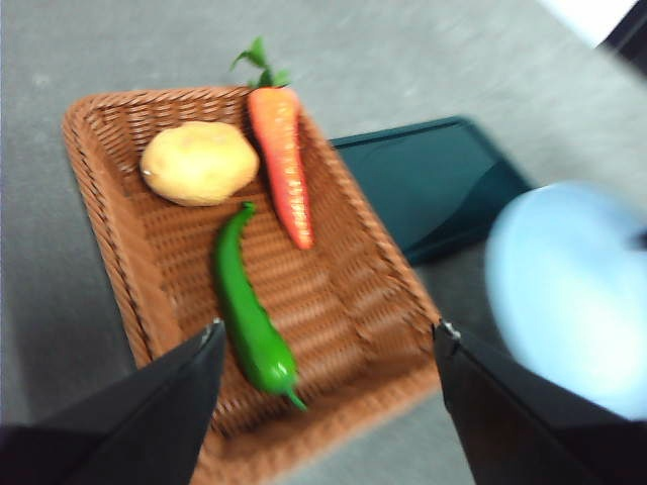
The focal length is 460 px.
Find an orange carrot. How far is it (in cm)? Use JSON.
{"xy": [281, 163], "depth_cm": 37.5}
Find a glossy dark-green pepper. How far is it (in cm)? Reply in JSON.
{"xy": [248, 308], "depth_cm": 31.5}
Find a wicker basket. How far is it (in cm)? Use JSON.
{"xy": [112, 244], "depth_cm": 28.7}
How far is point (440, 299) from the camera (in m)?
0.419
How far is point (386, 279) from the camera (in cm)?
34.6
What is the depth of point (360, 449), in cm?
32.4
